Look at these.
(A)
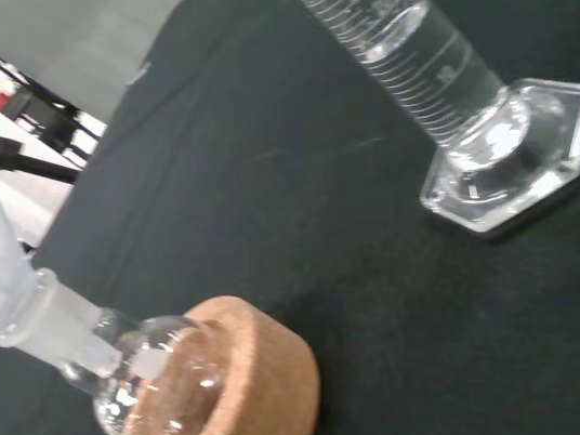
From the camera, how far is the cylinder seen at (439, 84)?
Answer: 196 mm
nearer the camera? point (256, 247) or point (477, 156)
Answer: Point (477, 156)
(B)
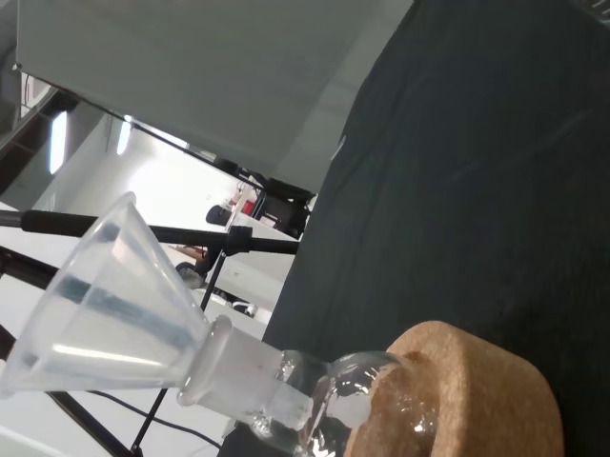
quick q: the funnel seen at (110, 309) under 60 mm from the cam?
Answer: No
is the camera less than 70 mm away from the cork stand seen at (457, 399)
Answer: No
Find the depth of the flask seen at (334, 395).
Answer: 168 mm
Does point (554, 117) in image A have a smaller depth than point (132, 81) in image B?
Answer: Yes
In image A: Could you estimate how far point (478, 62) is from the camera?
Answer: 203 mm
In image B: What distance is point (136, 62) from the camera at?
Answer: 1257 mm
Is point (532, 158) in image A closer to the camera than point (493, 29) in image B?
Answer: Yes
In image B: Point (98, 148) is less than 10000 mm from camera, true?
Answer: Yes
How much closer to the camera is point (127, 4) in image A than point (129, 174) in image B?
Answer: 4033 mm
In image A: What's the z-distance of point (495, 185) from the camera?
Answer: 210 mm
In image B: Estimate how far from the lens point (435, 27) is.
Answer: 575 mm
